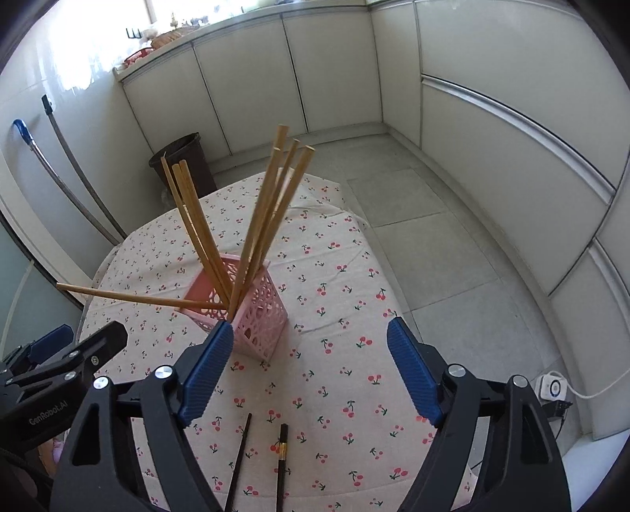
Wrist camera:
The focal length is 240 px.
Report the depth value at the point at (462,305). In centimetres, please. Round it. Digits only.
51
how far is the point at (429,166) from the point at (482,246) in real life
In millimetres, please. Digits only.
454
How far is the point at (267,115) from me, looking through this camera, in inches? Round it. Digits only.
39
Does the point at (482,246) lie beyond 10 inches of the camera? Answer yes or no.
Yes
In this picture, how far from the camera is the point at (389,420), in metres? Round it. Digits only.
0.19
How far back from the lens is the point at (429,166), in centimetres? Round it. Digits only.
89
